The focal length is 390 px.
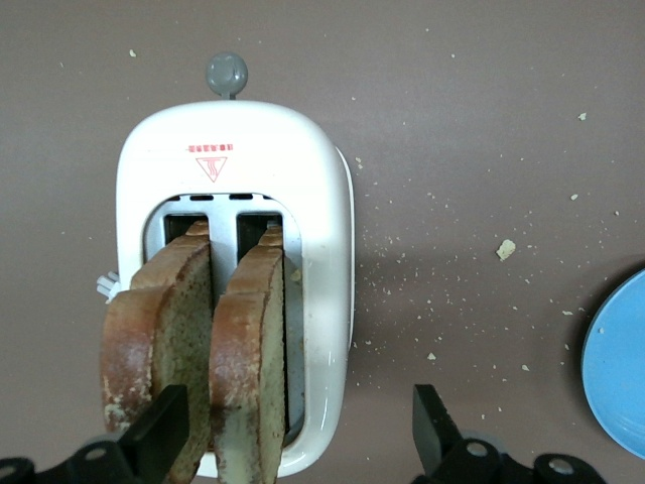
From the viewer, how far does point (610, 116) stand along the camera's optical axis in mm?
338

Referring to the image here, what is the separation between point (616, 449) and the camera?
14.69 inches

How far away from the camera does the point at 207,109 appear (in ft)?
0.676

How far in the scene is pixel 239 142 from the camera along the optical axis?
0.664ft

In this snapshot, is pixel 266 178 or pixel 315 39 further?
pixel 315 39

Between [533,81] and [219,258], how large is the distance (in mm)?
310

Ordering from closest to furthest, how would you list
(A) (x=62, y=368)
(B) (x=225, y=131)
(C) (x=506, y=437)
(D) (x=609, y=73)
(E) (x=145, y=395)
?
(E) (x=145, y=395)
(B) (x=225, y=131)
(D) (x=609, y=73)
(C) (x=506, y=437)
(A) (x=62, y=368)

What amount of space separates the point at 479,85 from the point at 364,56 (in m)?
0.105

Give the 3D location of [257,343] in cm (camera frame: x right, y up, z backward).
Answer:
(-2.5, -3.6, -14.5)

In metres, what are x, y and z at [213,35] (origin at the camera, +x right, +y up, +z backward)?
(-0.103, 0.192, -0.354)

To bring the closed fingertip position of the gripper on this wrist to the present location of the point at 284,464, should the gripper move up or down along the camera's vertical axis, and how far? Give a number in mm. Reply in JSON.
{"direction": "down", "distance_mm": 64}

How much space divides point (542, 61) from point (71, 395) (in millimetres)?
564

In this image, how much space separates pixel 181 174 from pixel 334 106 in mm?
192

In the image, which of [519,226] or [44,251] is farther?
[44,251]

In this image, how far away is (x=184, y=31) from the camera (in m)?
0.356

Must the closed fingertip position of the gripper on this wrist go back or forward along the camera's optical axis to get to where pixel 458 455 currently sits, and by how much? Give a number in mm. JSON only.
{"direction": "back", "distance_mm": 62}

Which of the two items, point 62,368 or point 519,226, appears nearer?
point 519,226

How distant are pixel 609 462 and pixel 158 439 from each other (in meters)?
0.437

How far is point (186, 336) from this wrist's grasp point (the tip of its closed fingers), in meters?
0.060

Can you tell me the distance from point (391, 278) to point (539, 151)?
0.571 feet

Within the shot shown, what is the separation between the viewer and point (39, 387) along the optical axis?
412 millimetres

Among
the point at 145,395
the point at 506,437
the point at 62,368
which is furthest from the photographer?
the point at 62,368

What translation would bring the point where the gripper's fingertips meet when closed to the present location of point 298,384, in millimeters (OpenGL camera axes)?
(-5, -16, -56)

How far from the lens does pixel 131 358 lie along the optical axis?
142mm

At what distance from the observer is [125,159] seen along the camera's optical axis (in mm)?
209

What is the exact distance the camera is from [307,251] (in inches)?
8.20

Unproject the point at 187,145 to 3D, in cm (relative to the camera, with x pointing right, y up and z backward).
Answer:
(-7.2, 5.3, -20.3)
